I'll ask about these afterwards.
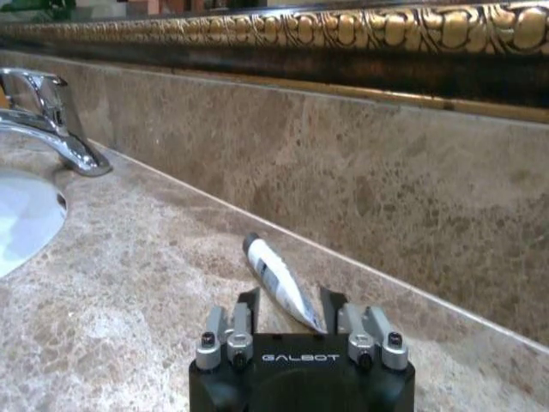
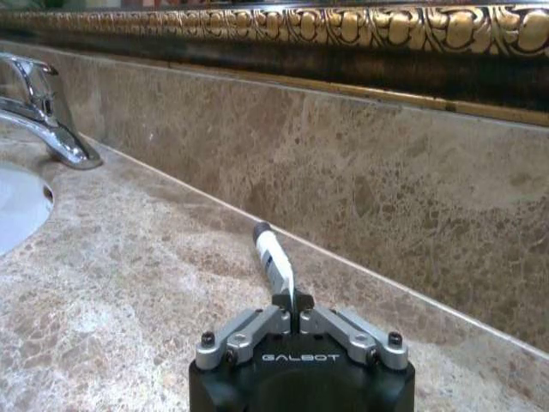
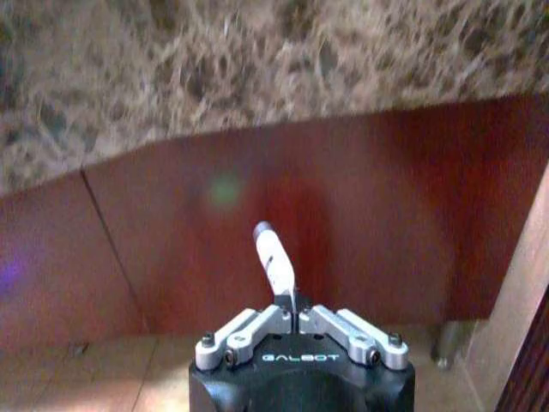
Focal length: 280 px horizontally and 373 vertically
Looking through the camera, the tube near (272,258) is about 257 millimetres away.
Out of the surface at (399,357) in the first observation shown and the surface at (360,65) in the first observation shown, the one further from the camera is the surface at (360,65) in the first observation shown.
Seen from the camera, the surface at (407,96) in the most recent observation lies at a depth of 347 millimetres.
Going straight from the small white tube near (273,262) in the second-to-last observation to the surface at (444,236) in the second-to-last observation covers 147 millimetres.
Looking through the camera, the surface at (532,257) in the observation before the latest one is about 203 millimetres away.
